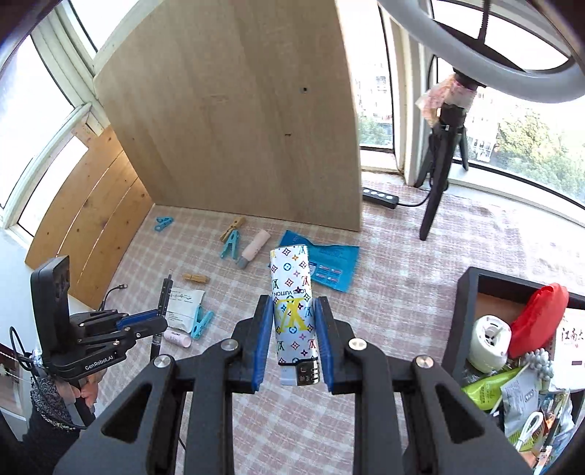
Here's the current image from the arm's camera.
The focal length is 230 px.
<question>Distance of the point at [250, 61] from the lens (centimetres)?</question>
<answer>18.6cm</answer>
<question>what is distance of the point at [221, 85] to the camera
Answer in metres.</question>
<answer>0.221m</answer>
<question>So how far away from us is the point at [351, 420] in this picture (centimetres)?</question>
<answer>20.0cm</answer>
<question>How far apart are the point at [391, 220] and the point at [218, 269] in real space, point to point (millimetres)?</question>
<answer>289mm</answer>
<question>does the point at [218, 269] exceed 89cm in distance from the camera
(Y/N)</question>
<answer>N</answer>
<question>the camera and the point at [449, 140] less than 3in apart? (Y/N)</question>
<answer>N</answer>
